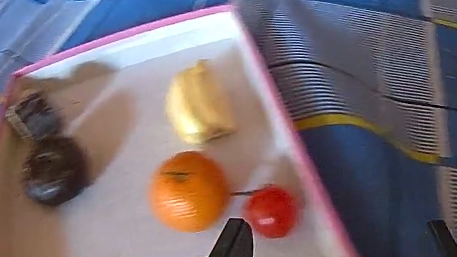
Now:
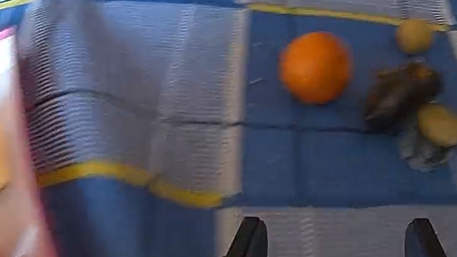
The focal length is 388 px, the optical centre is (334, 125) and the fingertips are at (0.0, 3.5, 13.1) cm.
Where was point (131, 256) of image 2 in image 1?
[384, 188]
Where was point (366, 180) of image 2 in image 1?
out of view
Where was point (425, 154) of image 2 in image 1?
out of view
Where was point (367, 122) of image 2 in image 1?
out of view
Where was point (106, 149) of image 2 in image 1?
[347, 107]
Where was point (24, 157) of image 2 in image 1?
[271, 104]
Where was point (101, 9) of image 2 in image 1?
[306, 4]
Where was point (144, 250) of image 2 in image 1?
[391, 185]
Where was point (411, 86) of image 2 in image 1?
out of view
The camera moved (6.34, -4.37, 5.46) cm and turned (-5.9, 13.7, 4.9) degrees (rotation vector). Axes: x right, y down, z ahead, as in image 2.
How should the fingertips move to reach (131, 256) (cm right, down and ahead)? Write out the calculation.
In image 1: (384, 188)
Lens distortion: too large to triangulate
Depth by eye ~ 13.9 cm
Right of the camera ~ -8.4 cm
Down from the camera ~ 5.4 cm
Offset = (right, down, depth) - fingertips = (-8.4, 5.4, 13.9) - (0.0, 3.5, 13.1) = (-8.4, 1.9, 0.8) cm
Would the fingertips close on that exact spot? no
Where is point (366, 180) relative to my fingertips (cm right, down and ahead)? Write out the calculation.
In image 1: out of view, so can't triangulate
Depth by eye ~ 21.1 cm
Right of the camera = (x - centre x) * depth / focal length = (366 - 334) * 21.1 / 388 = 1.7 cm
Down from the camera = (y - centre y) * depth / focal length = (180 - 125) * 21.1 / 388 = 3.0 cm
Offset = (right, down, depth) - fingertips = (1.7, 3.0, 21.1) - (0.0, 3.5, 13.1) = (1.7, -0.5, 8.0) cm
Would the fingertips close on that exact spot? no
